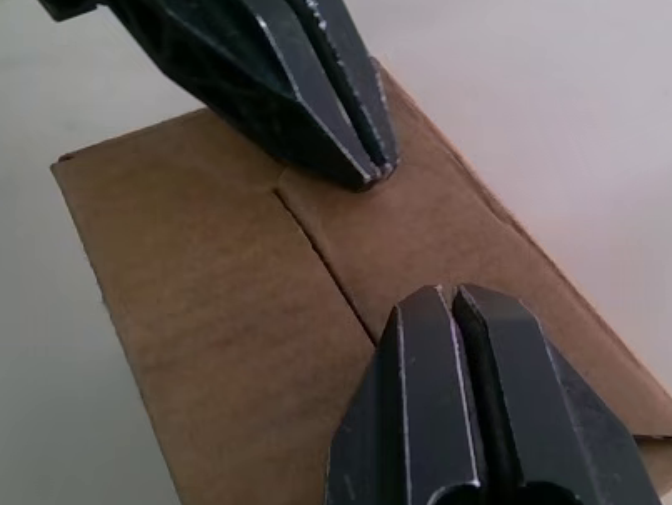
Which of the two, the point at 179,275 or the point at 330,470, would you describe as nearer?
the point at 330,470

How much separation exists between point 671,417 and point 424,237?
0.049m

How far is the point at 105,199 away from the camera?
126 millimetres

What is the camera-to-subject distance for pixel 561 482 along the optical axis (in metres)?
0.057

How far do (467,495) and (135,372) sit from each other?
0.207 ft

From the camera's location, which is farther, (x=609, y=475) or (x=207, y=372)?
(x=207, y=372)

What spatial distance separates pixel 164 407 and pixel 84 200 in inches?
1.84

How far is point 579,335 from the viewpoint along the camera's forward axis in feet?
0.325

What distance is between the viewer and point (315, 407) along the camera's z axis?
9.7cm

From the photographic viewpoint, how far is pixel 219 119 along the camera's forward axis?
0.133m

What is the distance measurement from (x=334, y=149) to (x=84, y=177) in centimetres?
5.0

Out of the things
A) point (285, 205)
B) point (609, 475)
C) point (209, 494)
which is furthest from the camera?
point (285, 205)

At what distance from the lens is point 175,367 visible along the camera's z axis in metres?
0.104

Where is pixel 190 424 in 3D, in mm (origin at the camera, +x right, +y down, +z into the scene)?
(-21, 25, 97)

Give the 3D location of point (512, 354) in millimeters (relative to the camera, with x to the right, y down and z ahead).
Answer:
(21, 12, 78)

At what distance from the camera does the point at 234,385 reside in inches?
3.97

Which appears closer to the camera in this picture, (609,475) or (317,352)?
(609,475)

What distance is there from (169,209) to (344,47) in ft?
0.140

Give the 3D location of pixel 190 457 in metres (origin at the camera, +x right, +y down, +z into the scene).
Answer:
(-0.021, 0.029, 0.094)

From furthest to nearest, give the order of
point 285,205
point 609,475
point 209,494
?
point 285,205 → point 209,494 → point 609,475

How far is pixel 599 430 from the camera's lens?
0.066 metres

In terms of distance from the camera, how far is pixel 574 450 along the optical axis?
0.199ft
